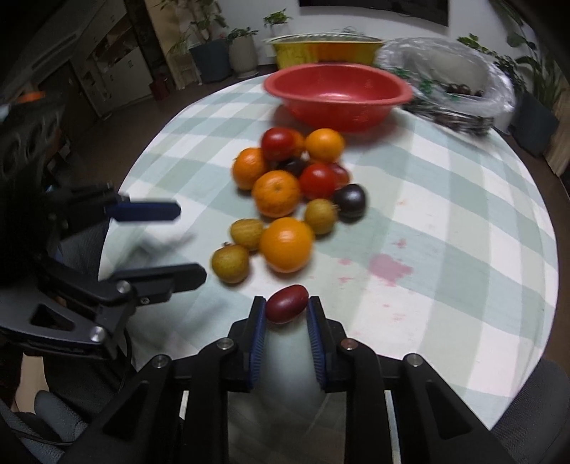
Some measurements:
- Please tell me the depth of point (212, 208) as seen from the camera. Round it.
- 8 in
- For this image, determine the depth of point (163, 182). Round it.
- 9 in
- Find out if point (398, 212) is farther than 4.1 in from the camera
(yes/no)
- yes
